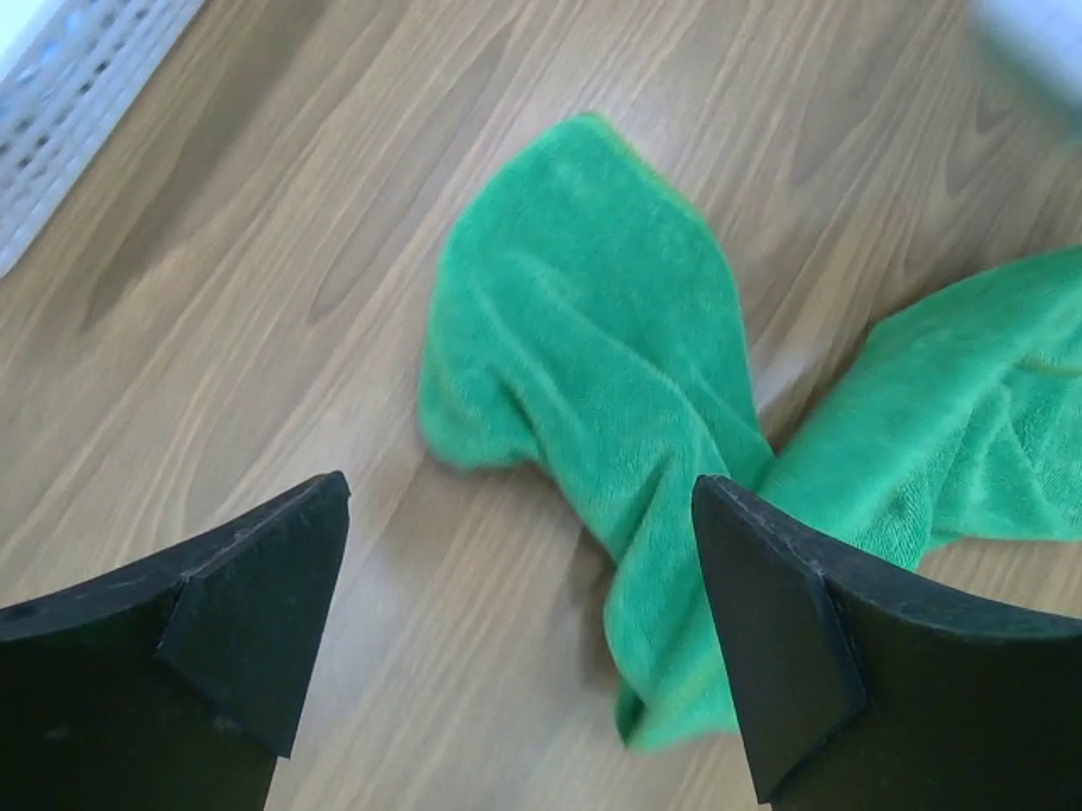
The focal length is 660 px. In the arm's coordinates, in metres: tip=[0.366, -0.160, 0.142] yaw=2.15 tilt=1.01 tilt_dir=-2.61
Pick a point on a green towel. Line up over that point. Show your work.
Green towel: at (587, 355)
Where the gripper would land: (507, 488)
Offset right in the image ≈ 0.032 m
Offset up in the image ≈ 0.053 m
Image right, in the arm's axes = (cos(yaw), sin(yaw)) = (cos(2.15), sin(2.15)) = (-0.547, 0.837)
Image up, in the arm's axes = (-sin(yaw), cos(yaw)) = (-0.837, -0.547)
Move = offset right · image right + offset up · image up = 0.032 · (-0.547, 0.837) + 0.053 · (-0.837, -0.547) = (-0.062, -0.002) m
Target = tip + move = (0.366, -0.160) + (-0.062, -0.002) = (0.304, -0.162) m
Distance to move = √((-0.062)² + (-0.002)²) = 0.062 m
Lined up before moving (within 0.02 m)? 0.062 ≥ 0.02, so no
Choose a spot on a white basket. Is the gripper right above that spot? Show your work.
White basket: at (76, 58)
Where the gripper would land: (507, 488)
Offset right in the image ≈ -0.143 m
Offset up in the image ≈ 0.141 m
Image right, in the arm's axes = (cos(yaw), sin(yaw)) = (cos(2.15), sin(2.15)) = (-0.547, 0.837)
Image up, in the arm's axes = (-sin(yaw), cos(yaw)) = (-0.837, -0.547)
Move = offset right · image right + offset up · image up = -0.143 · (-0.547, 0.837) + 0.141 · (-0.837, -0.547) = (-0.040, -0.197) m
Target = tip + move = (0.366, -0.160) + (-0.040, -0.197) = (0.326, -0.357) m
Distance to move = √((-0.040)² + (-0.197)²) = 0.201 m
Lined up (within 0.02 m)? 0.201 ≥ 0.02, so no
